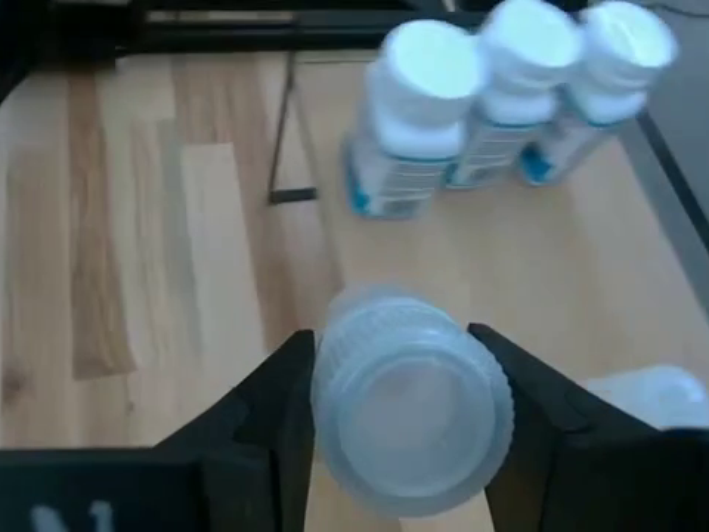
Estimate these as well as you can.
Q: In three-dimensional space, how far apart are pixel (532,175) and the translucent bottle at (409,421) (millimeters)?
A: 228 millimeters
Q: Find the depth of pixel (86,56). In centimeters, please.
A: 41.8 centimeters
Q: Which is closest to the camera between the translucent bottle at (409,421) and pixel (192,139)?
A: The translucent bottle at (409,421)
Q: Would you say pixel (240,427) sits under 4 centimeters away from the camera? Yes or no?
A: No
